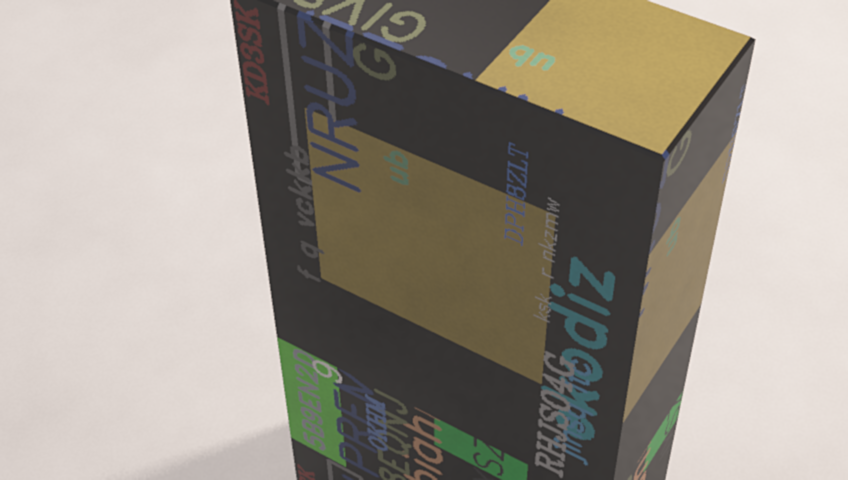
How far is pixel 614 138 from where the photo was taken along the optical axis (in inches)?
9.06

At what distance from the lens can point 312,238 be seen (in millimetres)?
299

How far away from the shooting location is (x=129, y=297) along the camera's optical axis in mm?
431

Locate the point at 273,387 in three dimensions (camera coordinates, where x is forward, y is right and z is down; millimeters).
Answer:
(406, -44, 43)

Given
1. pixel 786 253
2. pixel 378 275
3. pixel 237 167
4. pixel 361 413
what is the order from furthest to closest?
pixel 237 167 > pixel 786 253 > pixel 361 413 > pixel 378 275

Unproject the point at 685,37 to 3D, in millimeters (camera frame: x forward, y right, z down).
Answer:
(248, 47, -36)

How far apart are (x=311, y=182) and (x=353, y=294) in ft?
0.102

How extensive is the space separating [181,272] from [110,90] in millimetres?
96

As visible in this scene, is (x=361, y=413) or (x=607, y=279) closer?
(x=607, y=279)

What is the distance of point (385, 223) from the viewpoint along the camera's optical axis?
28.1 cm

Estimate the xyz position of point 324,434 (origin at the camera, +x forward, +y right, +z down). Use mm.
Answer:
(354, -26, 50)

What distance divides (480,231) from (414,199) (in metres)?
0.015

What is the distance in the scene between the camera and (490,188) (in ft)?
0.838

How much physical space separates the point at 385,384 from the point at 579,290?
0.250 ft

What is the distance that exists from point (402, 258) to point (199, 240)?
176 mm

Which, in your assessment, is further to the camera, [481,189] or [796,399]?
[796,399]

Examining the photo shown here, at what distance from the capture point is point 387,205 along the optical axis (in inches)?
10.89

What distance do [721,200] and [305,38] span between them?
8.9cm

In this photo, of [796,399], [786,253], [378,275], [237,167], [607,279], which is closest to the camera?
[607,279]

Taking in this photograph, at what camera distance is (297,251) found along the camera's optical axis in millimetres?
306

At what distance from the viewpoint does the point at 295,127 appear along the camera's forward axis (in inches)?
10.90

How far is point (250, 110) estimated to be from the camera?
28.2cm
